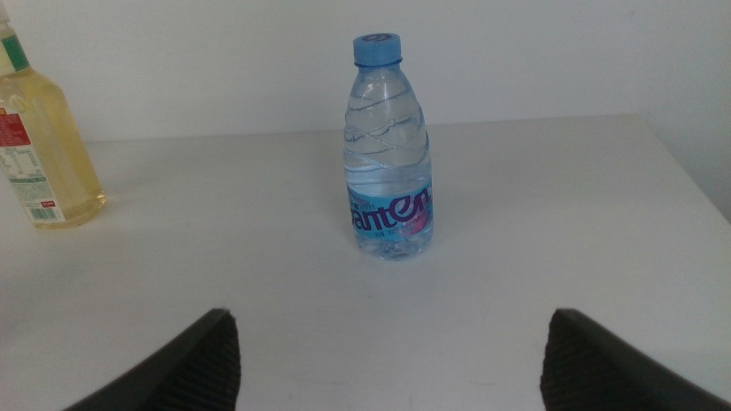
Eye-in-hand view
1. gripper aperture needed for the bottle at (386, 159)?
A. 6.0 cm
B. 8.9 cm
A
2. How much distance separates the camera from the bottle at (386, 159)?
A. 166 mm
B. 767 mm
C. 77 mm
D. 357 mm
D
